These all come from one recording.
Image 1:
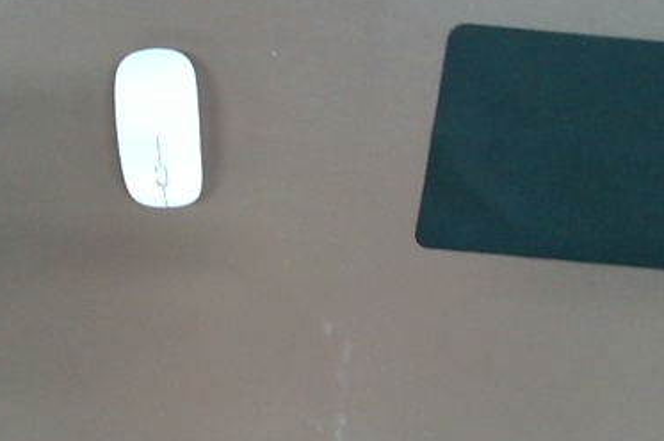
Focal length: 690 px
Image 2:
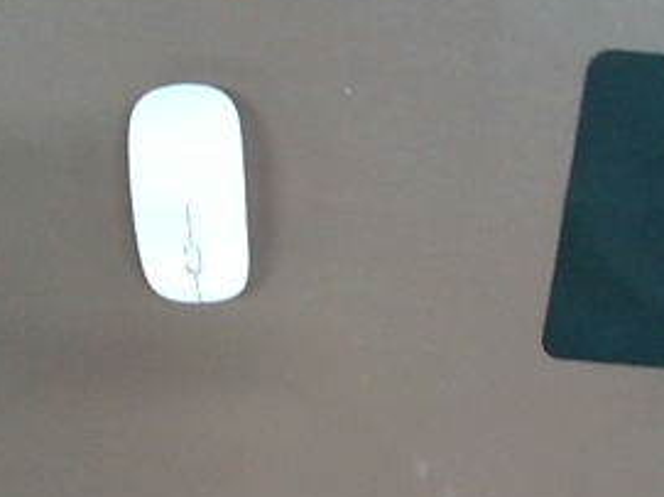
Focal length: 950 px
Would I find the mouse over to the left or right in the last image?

Left

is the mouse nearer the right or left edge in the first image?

Left

